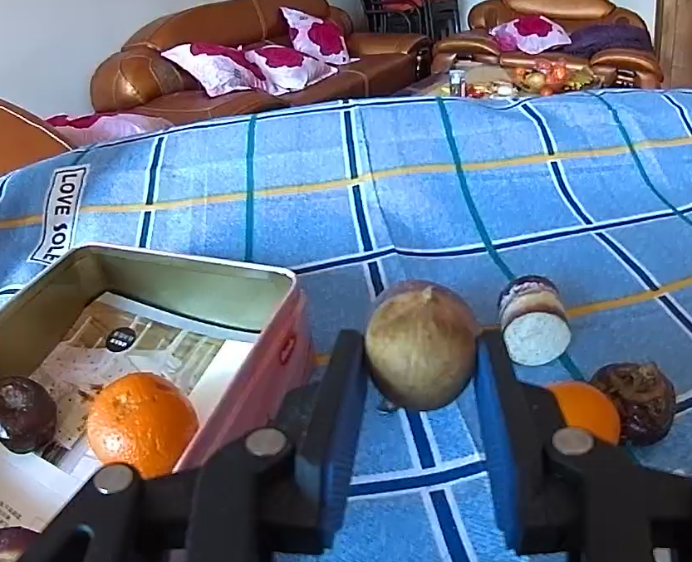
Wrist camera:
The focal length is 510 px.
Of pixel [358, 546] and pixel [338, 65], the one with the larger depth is pixel [338, 65].
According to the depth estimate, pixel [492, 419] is 91 millimetres from the camera.
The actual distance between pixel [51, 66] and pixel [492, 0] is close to 3131 millimetres.
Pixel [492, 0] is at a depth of 3358 millimetres.
